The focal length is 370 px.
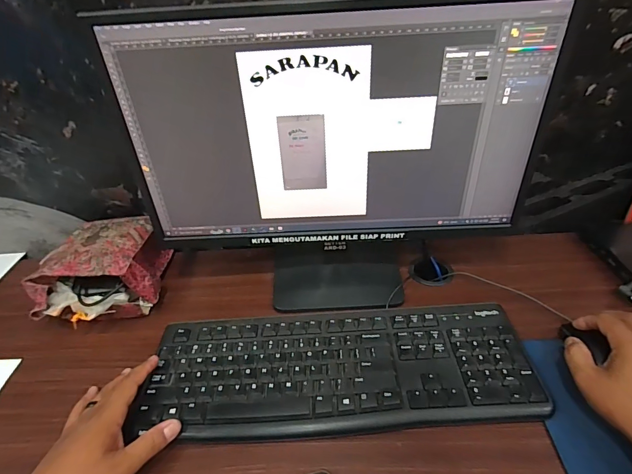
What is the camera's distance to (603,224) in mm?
610

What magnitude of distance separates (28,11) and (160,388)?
0.481 m

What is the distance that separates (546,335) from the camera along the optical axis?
18.23 inches

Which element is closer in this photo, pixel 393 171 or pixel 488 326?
pixel 488 326

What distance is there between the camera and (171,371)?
436mm

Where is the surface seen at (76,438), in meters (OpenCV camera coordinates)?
(-0.219, 0.184, 0.339)

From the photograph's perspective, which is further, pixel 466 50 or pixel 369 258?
pixel 369 258

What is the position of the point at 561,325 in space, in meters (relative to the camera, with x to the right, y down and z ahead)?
(0.302, 0.109, 0.457)

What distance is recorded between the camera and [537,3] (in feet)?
1.195

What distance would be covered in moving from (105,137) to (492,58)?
0.527 metres

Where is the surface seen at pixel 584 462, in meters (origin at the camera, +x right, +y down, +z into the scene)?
(0.250, 0.210, 0.346)

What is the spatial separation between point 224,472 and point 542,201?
60.5 centimetres

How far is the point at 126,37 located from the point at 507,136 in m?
0.435

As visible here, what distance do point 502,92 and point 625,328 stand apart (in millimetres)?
276

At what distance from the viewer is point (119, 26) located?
37.7cm

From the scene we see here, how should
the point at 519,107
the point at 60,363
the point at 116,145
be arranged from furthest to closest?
the point at 116,145
the point at 60,363
the point at 519,107

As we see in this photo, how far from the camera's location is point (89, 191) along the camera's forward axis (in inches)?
23.84

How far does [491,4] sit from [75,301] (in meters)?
0.607

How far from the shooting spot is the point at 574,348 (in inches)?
15.70

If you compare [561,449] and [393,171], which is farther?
[393,171]

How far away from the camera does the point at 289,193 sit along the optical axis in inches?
19.16

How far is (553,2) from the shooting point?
1.194 ft

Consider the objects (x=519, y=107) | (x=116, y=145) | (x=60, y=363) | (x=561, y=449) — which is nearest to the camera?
(x=561, y=449)
